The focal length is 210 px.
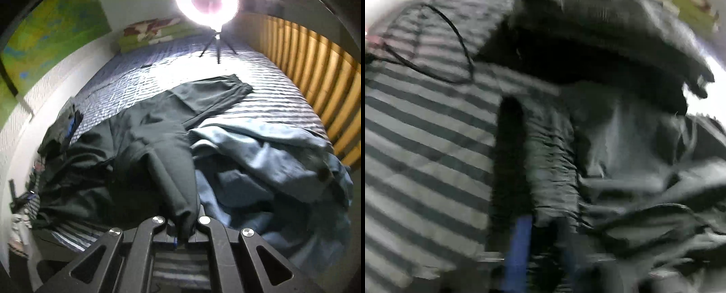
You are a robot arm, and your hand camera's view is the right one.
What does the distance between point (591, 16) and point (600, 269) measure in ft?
0.765

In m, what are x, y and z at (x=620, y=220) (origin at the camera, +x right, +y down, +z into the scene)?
(0.058, 0.057, 0.148)

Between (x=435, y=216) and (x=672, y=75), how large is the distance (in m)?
0.281

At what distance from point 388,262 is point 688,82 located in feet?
1.151

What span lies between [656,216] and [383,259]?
22.4 cm

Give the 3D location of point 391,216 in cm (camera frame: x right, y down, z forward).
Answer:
(-11.5, 4.9, 11.7)

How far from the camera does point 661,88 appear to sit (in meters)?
0.221

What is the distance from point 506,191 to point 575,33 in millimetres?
175

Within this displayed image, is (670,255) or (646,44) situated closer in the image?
(670,255)

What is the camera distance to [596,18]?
7.64 inches

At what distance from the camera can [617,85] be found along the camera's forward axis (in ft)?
0.717

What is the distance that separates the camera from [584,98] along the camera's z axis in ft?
0.661

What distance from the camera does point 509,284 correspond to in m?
0.064

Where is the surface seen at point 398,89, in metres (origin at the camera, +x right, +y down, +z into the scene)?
(-0.151, -0.063, 0.170)

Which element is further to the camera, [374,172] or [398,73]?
[398,73]

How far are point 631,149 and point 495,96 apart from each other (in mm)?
143

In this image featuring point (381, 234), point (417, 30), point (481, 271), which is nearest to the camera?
point (481, 271)

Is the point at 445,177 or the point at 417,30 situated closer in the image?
the point at 445,177

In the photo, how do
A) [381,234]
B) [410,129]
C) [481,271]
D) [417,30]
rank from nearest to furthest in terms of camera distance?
[481,271] < [381,234] < [410,129] < [417,30]

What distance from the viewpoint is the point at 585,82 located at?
0.704 feet

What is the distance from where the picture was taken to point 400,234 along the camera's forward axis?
114 mm

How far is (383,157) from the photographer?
0.136 m

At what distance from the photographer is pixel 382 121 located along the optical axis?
14.9 centimetres
